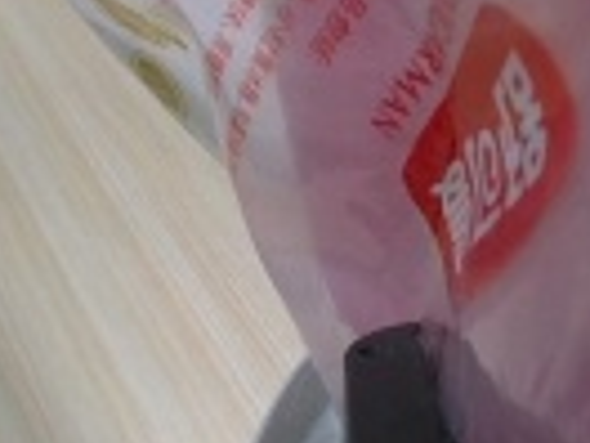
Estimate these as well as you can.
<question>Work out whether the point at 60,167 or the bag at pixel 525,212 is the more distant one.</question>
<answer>The point at 60,167, by depth.</answer>
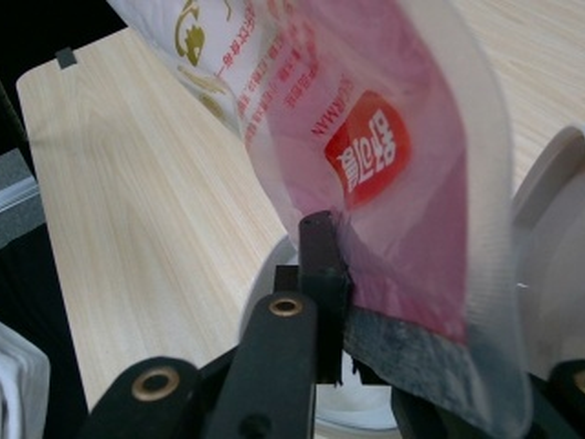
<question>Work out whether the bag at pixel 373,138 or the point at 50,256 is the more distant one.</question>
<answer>The point at 50,256, by depth.</answer>
